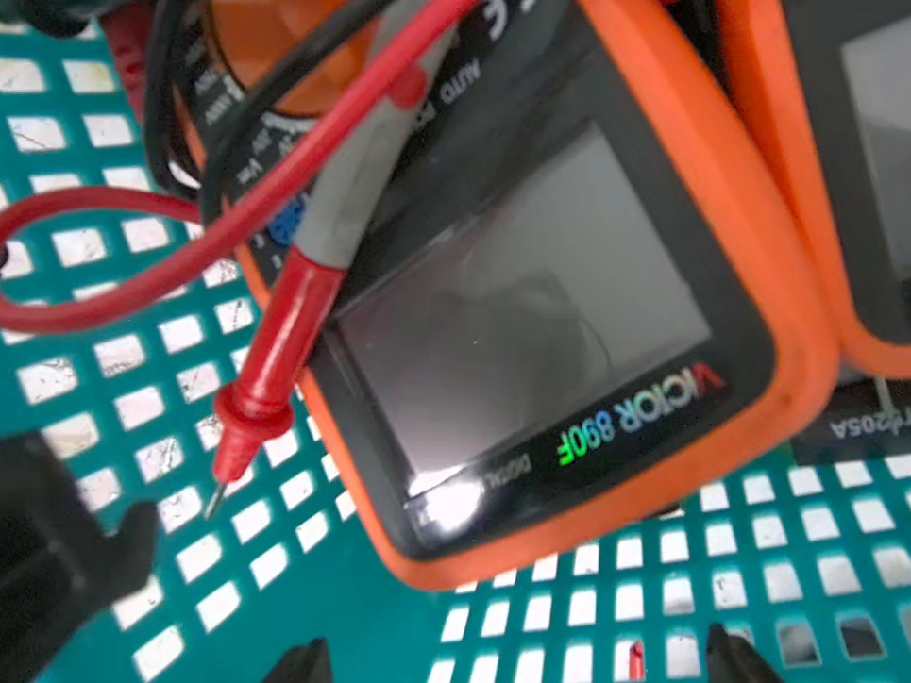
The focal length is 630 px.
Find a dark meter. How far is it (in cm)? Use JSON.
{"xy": [577, 345], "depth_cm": 8.9}
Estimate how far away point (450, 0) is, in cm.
7.4
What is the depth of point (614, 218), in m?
0.084
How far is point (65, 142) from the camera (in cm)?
12.7
